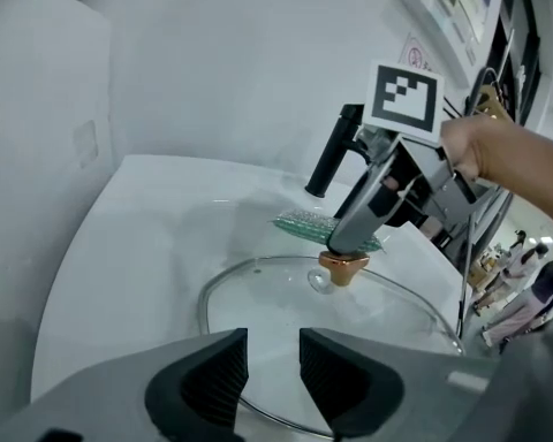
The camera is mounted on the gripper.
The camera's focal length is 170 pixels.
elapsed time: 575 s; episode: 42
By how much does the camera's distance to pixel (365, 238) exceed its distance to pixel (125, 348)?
8.3 centimetres

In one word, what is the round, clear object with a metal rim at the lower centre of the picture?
Lid

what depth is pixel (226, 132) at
31.9 centimetres

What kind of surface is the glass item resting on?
A white tabletop

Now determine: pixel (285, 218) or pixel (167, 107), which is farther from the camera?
pixel (167, 107)

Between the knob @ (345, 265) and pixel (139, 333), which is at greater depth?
the knob @ (345, 265)

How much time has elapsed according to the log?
The elapsed time is 575 s.

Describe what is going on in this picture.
A wrist or hand-held gripper camera looks over a white table with a clear glass lid lying on it, and black gripper fingers show at the bottom edge. Another gripper-like device with a square black-and-white marker reaches in near the lid's copper-coloured knob, with a person's arm beside it. A green patterned object lies behind, and people can be seen in the background on the right.

